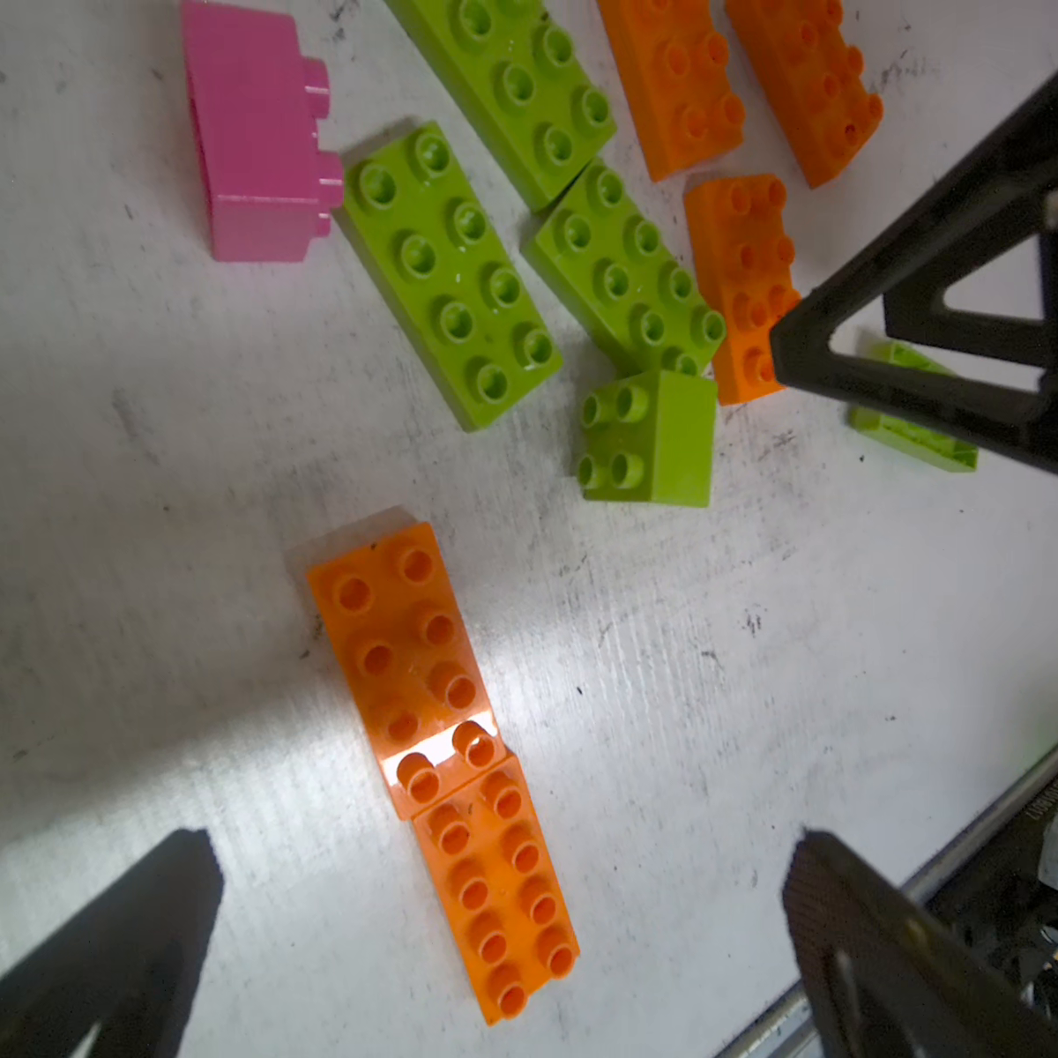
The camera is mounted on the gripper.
the lime green studded plastic brick at x=450, y=276, width
Options: 14 millimetres | 33 millimetres | 21 millimetres | 9 millimetres
33 millimetres
the small pink plastic brick at x=260, y=138 vs the lime green studded plastic brick at x=450, y=276, which is further away
Options: the small pink plastic brick | the lime green studded plastic brick
the lime green studded plastic brick
